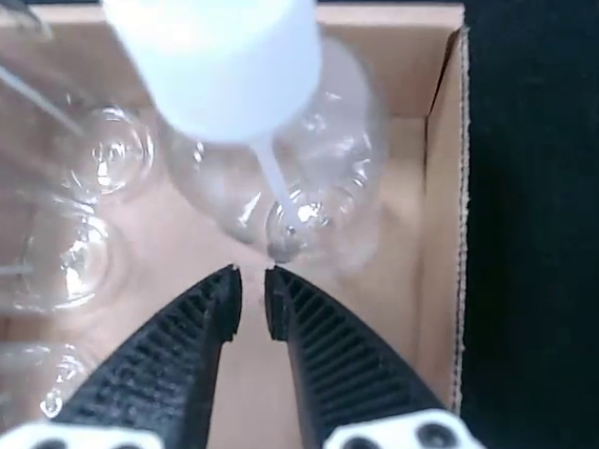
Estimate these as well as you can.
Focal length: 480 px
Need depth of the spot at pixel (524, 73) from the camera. I'd estimate 19.7 cm.
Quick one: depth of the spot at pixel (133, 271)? Roughly 20.3 cm.
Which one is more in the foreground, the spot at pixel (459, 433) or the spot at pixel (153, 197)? I'd say the spot at pixel (459, 433).
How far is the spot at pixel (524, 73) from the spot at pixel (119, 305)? Looks like 19.3 cm.
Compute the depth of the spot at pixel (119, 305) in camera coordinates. About 20.0 cm from the camera.
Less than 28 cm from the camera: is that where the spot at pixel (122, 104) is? yes
